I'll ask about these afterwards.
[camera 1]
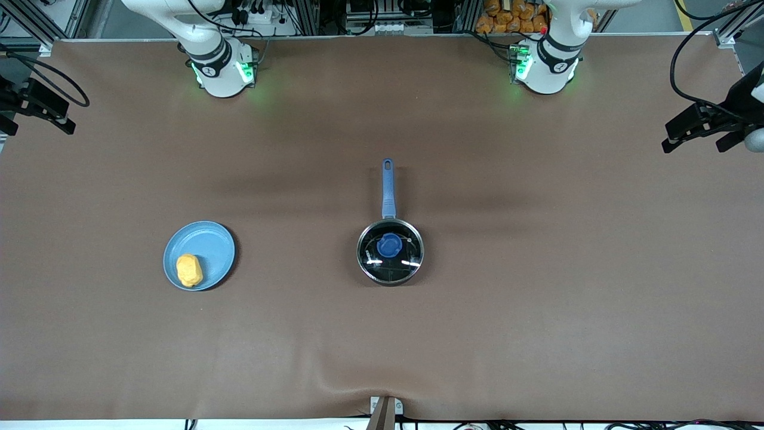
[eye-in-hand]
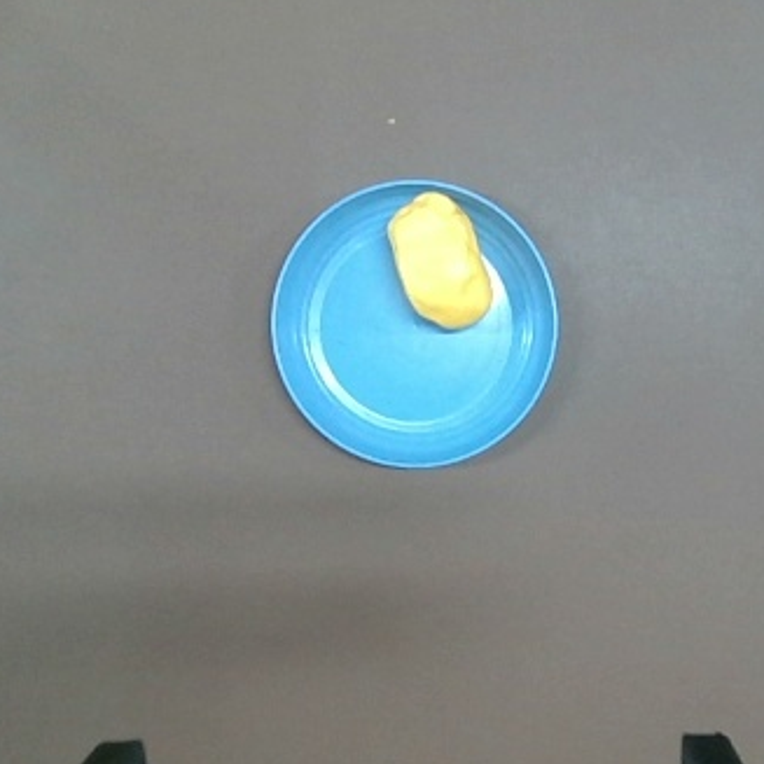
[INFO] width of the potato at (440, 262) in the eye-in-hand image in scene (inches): 2.2
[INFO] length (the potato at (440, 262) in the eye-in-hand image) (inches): 3.5
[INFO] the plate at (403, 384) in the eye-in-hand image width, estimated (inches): 7.8
